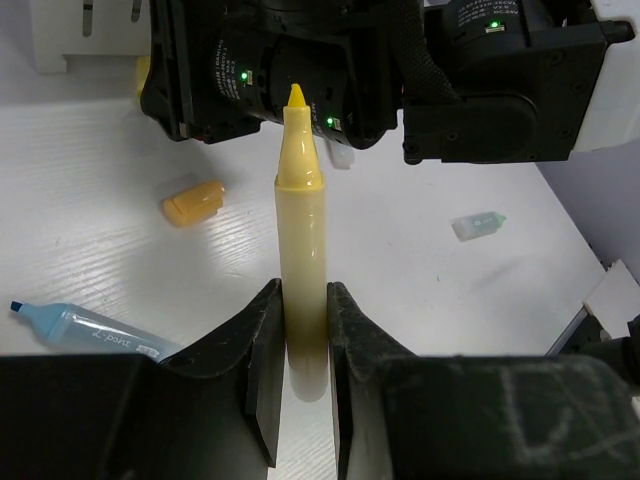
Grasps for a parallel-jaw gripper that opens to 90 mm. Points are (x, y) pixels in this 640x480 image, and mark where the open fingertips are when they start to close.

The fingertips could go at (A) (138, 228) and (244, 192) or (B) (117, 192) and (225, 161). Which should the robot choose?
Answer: A

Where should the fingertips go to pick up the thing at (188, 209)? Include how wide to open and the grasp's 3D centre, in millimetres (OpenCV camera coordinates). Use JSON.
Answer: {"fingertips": [[177, 183], [213, 228]], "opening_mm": 44, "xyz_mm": [-97, -30, 298]}

